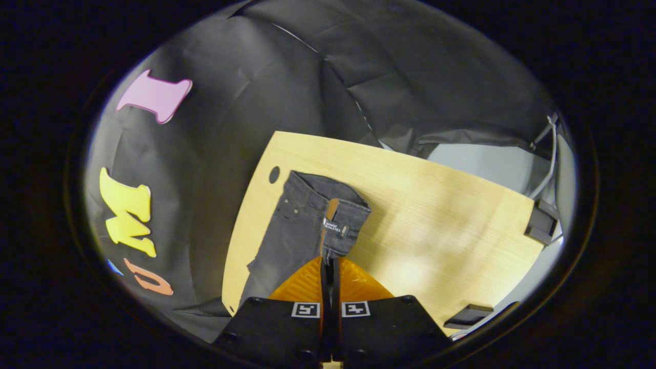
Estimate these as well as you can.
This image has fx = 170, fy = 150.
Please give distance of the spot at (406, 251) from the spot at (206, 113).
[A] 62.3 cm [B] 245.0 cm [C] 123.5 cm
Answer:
A
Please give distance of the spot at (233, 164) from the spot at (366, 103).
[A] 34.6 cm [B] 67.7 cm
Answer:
B
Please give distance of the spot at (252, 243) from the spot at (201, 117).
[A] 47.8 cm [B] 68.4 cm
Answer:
A
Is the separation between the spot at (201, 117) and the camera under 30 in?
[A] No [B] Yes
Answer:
B
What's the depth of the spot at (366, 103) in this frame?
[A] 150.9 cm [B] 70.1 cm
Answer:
B
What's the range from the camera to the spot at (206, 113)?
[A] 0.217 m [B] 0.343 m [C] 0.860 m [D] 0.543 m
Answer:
B
